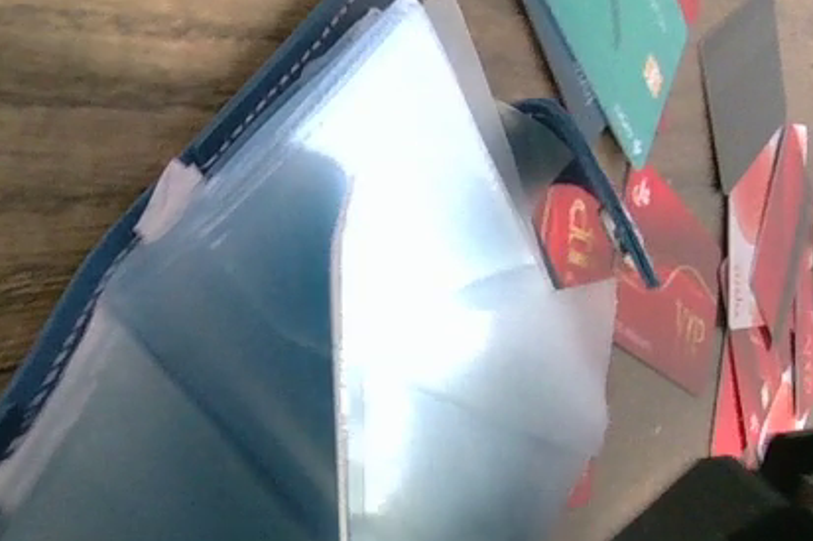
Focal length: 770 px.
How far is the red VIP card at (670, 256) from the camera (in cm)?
24.2
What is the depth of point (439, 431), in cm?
13.3
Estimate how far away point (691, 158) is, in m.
0.249
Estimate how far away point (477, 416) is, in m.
0.138
